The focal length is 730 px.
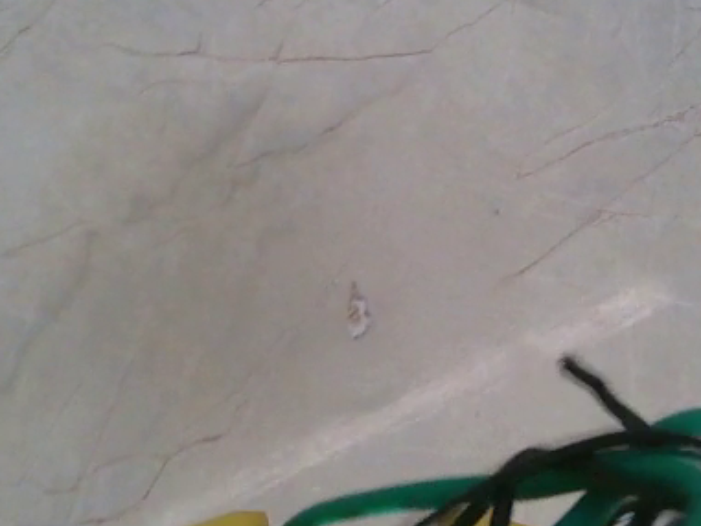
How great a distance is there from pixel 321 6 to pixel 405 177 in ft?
0.120

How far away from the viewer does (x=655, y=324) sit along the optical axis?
0.161m

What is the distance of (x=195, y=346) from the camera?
5.61 inches

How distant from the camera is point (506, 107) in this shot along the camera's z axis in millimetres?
147

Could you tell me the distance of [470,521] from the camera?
8.6cm

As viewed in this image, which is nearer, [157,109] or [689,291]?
[157,109]

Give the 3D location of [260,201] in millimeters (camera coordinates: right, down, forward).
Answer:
(-17, -12, 141)

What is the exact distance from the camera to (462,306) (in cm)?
15.2

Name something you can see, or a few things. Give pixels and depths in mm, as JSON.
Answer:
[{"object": "pale marbled desk", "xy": [229, 107], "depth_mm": 137}]

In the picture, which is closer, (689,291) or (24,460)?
(24,460)

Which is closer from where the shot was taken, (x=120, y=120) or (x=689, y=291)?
(x=120, y=120)

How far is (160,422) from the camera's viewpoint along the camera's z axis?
0.143 meters

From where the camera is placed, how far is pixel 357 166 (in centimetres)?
14.3

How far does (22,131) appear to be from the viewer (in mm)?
131

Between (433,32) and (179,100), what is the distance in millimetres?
51

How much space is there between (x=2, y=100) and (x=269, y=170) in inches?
1.95

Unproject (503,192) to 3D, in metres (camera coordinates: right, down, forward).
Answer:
(0.031, -0.015, 0.150)

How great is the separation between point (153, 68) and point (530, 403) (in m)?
0.104
